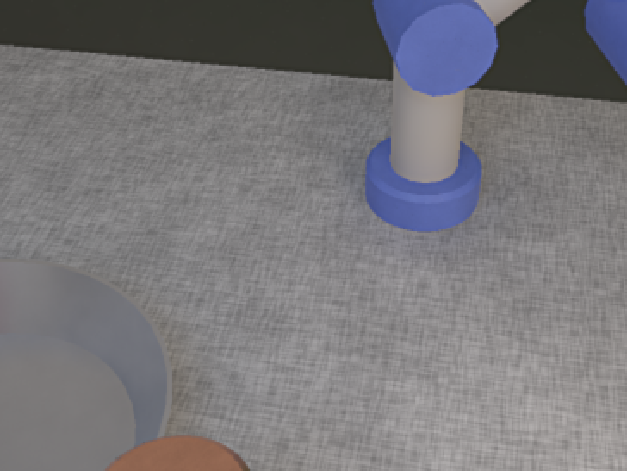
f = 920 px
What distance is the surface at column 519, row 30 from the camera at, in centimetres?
266.2
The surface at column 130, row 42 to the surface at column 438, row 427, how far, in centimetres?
229.3
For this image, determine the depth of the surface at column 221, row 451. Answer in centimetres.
40.6
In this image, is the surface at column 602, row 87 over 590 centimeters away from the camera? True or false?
False
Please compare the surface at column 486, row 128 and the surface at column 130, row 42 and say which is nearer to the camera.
surface at column 486, row 128
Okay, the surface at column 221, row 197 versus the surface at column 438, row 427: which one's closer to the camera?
surface at column 438, row 427
